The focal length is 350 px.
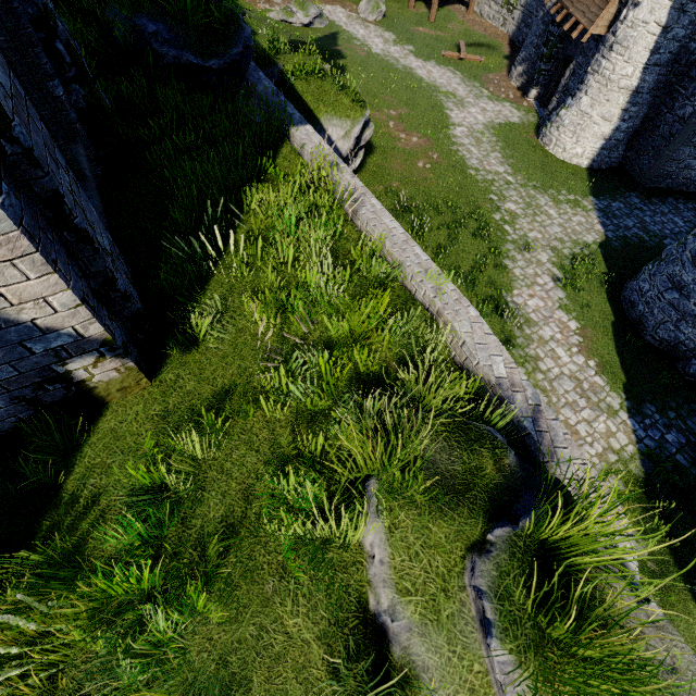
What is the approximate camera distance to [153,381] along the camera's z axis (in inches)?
164

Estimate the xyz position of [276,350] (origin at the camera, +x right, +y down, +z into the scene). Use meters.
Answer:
(-0.95, 0.04, 4.64)

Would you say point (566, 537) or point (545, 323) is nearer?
point (566, 537)

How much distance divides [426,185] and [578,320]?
8666 mm

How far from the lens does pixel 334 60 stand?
73.7ft

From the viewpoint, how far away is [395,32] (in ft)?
87.3

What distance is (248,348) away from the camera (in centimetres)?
462

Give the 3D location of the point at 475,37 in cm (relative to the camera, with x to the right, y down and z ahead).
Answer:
(995, -2417, 2709)

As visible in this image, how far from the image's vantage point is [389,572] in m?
3.09

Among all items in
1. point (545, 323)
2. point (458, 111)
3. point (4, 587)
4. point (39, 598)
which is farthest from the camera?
point (458, 111)

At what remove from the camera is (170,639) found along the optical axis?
2.98 m

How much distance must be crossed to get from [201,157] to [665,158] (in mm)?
20388

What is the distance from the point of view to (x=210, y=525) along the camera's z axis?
3.47 m

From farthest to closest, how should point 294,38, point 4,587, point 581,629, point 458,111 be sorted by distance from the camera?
point 294,38
point 458,111
point 4,587
point 581,629

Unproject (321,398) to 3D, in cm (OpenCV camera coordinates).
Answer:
(-33, 63, 432)

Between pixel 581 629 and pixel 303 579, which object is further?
pixel 303 579

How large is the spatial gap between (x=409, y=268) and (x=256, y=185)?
3.12 metres

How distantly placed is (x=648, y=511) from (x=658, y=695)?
26.3ft

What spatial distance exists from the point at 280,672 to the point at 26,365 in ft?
11.3

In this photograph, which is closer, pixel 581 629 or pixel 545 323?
pixel 581 629

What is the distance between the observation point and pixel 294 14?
25.0m

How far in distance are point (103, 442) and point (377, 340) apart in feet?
10.9

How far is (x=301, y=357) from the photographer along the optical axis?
462 cm
